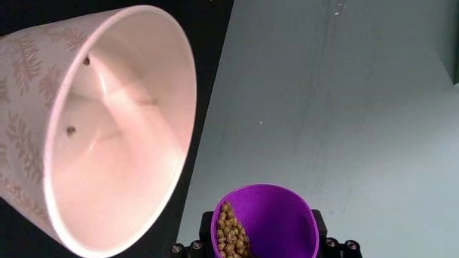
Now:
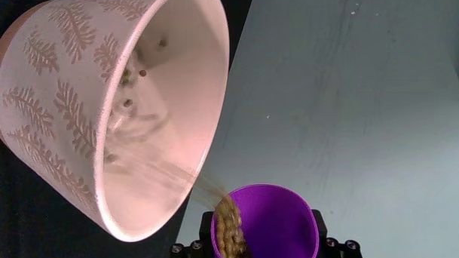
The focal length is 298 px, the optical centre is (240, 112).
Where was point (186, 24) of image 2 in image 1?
[147, 44]
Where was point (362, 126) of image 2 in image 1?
[355, 124]
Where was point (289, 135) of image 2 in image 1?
[283, 139]
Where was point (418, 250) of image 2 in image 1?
[420, 244]
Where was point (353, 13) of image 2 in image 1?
[336, 13]
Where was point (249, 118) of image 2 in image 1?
[242, 125]
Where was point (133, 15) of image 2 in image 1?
[75, 45]
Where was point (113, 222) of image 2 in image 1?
[74, 241]
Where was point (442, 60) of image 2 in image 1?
[429, 53]
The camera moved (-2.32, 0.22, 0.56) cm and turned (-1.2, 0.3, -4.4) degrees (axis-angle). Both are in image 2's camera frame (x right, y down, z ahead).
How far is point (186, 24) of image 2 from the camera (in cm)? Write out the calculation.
Same point in image 1: (147, 44)
Lens distortion: small
Without the rotation = (147, 44) rotated by (1.2, -0.3, 4.4) degrees = (151, 30)
Disparity in x = 151 − 186 = -35 px
Pixels from centre = 151 − 240 = -89 px
Depth = (focal length × move right − pixels from centre × move ahead) ÷ disparity = (298 × (-2.32) − (-89) × 0.56) ÷ (-35) = (-691.36 − (-49.84)) ÷ (-35) = -641.52 ÷ (-35) = 18.3 cm
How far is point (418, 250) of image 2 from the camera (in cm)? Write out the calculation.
Same point in image 1: (420, 244)
Lens distortion: small
Without the rotation = (420, 244) rotated by (1.2, -0.3, 4.4) degrees = (406, 249)
Disparity in x = 406 − 418 = -12 px
Pixels from centre = 406 − 240 = 166 px
Depth = (focal length × move right − pixels from centre × move ahead) ÷ disparity = (298 × (-2.32) − 166 × 0.56) ÷ (-12) = (-691.36 − 92.96) ÷ (-12) = -784.32 ÷ (-12) = 65.4 cm
